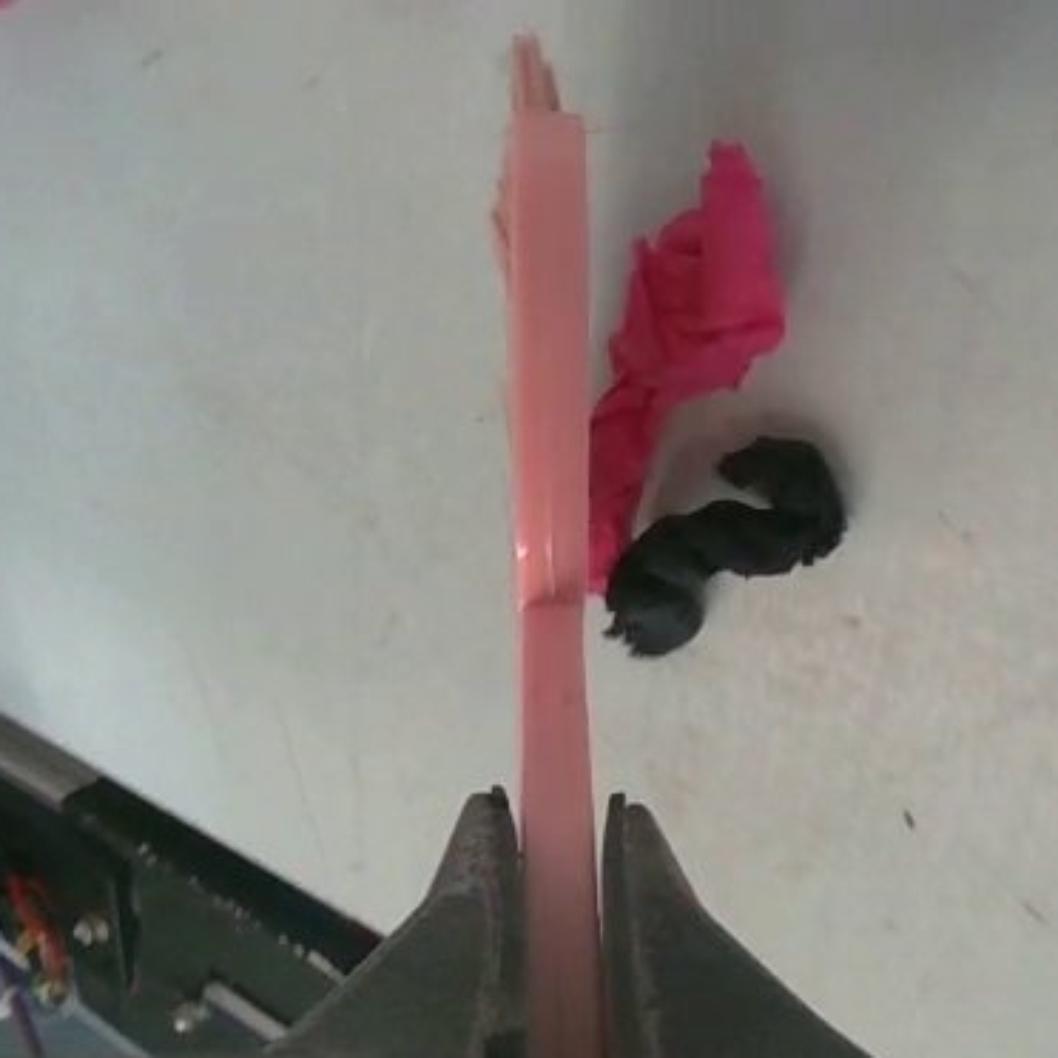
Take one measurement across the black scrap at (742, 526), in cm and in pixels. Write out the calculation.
Actual size ≈ 6.0 cm
Opposite edges: (608, 611), (832, 470)
Size in the image = sqrt((832 - 608)^2 + (611 - 470)^2) = 265 px
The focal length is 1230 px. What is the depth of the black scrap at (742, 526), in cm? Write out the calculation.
Distance = focal length * actual size / size in the image = 1230 * 6.0 / 265 = 27.8 cm
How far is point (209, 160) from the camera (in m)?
0.328
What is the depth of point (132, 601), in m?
0.426
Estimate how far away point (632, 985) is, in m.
0.091
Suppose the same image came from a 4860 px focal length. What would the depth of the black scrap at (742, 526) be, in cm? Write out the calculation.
Distance = focal length * actual size / size in the image = 4860 * 6.0 / 265 = 110.0 cm
